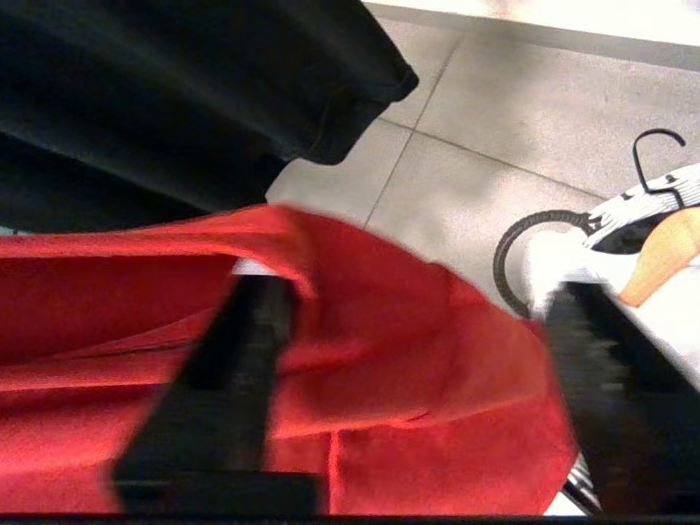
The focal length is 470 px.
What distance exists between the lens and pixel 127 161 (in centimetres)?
39.5

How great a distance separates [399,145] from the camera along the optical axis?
1127mm

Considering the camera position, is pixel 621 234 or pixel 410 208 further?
pixel 410 208

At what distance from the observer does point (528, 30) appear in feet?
2.920

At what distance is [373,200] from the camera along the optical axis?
1.154 m

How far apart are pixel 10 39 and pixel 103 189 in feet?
0.445

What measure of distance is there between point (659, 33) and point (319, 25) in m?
0.590

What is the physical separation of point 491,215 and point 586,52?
34.1cm

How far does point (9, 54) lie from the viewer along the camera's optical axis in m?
0.327

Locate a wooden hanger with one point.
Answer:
[678,241]

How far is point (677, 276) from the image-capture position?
43.8cm

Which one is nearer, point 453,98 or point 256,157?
point 256,157

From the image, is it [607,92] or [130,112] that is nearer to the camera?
[130,112]

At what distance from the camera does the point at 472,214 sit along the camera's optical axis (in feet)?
3.147

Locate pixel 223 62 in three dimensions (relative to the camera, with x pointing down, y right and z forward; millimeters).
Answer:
(-155, -97, 366)

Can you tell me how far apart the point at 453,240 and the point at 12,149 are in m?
0.777

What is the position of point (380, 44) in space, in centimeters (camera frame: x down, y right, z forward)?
(-20.2, 2.9, 43.3)

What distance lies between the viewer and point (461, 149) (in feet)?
3.290
